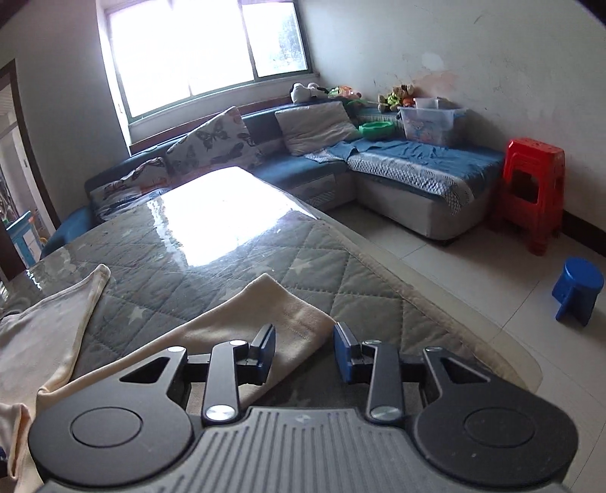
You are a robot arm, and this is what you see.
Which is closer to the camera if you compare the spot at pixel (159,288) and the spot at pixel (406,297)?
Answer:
spot at pixel (406,297)
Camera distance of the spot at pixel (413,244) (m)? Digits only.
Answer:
1.417
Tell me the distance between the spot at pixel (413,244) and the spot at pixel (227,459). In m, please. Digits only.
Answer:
1.507
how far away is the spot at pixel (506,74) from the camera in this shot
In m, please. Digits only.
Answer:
1.031
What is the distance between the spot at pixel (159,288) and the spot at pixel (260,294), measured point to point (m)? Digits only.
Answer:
0.132
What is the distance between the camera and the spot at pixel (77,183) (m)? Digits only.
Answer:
1.583
